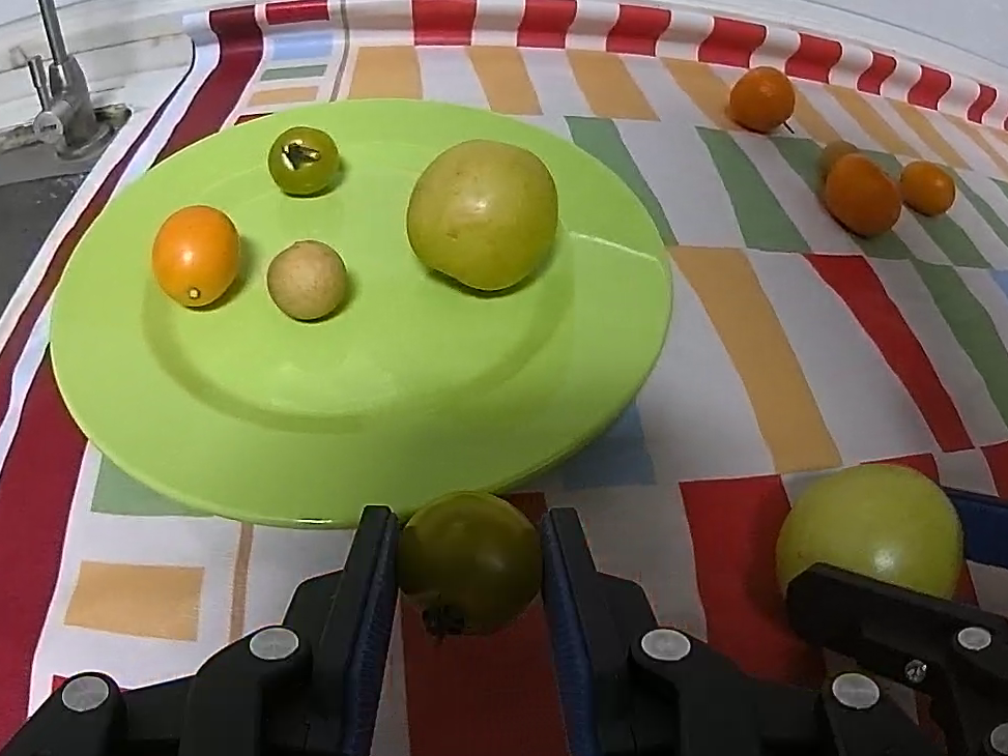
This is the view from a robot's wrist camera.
<question>If the image is split into two equal columns numbered 0 and 1 from the right, which holds the small tan fruit @ (306, 274), column 0 or column 1?</question>
<answer>column 1</answer>
<question>Would the small tan fruit @ (306, 274) get closer to the centre if the camera's view shifted right?</question>
<answer>no</answer>
